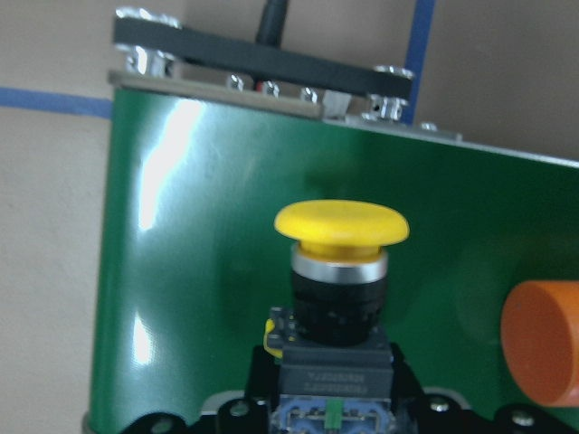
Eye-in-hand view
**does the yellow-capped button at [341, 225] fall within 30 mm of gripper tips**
No.

